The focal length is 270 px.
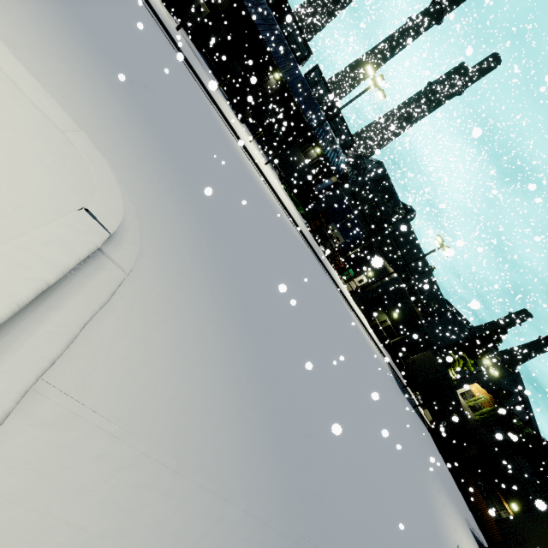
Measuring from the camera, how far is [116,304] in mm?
2668

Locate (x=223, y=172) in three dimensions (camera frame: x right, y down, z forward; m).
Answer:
(-1.74, -3.53, 9.54)

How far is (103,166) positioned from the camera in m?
3.15

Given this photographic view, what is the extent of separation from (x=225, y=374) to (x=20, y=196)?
2744 mm

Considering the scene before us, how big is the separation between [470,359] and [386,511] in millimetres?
37925

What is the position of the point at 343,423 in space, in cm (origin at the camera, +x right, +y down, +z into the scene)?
(168, 361, 661)

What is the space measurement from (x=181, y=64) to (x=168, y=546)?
58.1ft

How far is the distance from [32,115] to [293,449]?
5.08 m

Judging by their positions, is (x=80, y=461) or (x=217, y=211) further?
(x=217, y=211)

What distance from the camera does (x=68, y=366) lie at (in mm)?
2010

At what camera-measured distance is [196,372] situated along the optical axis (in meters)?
3.14

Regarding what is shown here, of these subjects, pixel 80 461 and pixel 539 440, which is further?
pixel 539 440

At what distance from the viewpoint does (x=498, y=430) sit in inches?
1204

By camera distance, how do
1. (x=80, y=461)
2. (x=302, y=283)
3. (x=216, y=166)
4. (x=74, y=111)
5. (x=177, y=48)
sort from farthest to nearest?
1. (x=177, y=48)
2. (x=302, y=283)
3. (x=216, y=166)
4. (x=74, y=111)
5. (x=80, y=461)

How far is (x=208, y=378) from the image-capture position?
325 cm

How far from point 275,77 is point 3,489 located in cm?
3865

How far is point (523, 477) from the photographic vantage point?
26922mm

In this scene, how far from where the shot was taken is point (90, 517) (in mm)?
1675

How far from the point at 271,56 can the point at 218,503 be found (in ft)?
107

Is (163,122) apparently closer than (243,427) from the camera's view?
No

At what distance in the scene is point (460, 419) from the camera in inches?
1046

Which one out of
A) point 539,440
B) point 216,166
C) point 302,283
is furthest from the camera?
point 539,440

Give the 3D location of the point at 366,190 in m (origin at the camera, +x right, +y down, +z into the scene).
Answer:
(10.49, -9.52, 31.23)
